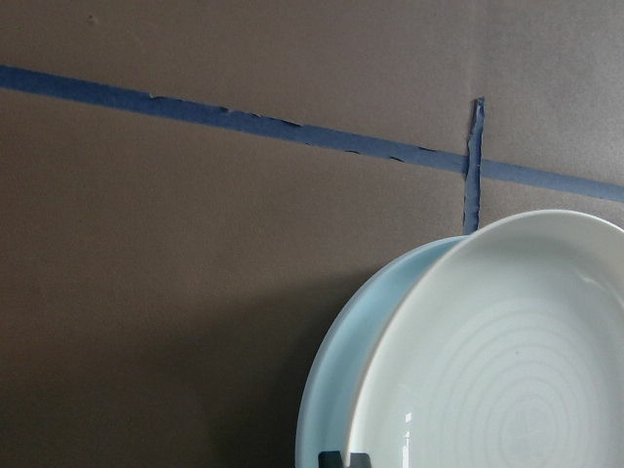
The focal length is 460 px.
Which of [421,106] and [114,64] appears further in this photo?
[421,106]

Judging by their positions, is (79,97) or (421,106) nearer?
(79,97)

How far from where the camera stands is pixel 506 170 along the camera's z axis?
9.92 inches

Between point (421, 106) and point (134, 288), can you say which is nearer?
point (134, 288)

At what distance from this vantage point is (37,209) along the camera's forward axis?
180 mm

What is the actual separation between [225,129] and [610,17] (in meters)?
0.26

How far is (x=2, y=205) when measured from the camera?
0.578 ft

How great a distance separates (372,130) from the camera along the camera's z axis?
22.8cm

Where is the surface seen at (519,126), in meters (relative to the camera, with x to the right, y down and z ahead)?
(0.116, -0.065, 0.257)

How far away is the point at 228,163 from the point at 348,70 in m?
0.08

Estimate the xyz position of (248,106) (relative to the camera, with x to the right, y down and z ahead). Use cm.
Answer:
(-2.9, -6.2, 20.9)

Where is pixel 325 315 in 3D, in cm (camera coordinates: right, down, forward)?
(0.6, 3.4, 21.2)

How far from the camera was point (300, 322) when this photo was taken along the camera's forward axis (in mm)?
208

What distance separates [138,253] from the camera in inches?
7.46

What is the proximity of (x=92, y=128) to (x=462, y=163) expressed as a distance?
0.18 m

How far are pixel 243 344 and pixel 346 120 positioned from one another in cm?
11.7

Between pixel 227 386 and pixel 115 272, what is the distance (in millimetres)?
67

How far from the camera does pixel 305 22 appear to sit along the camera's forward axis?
220mm

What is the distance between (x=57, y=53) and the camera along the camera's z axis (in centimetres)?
18.5

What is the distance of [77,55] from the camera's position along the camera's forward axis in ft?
0.62

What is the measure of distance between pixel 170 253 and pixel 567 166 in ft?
0.74
